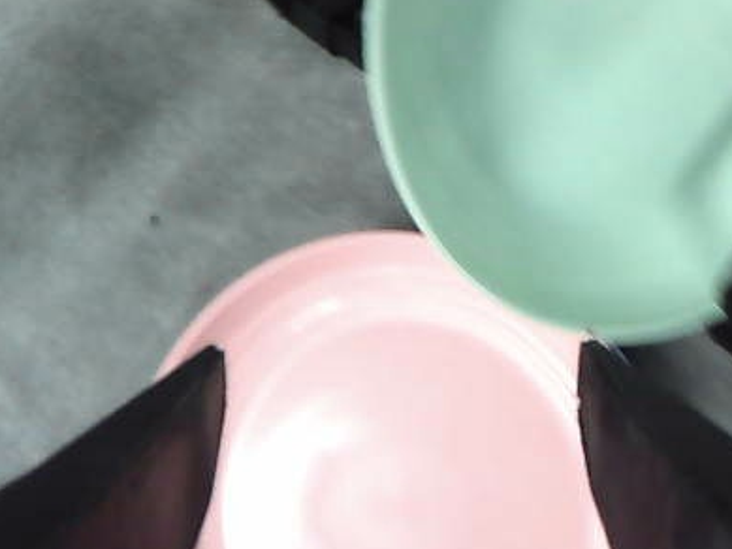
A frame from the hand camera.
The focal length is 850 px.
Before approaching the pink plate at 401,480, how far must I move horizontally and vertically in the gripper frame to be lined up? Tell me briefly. Move 0.1 centimetres to the right and 15.6 centimetres down.
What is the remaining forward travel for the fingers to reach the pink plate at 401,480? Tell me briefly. 15.5 centimetres in the pointing direction.
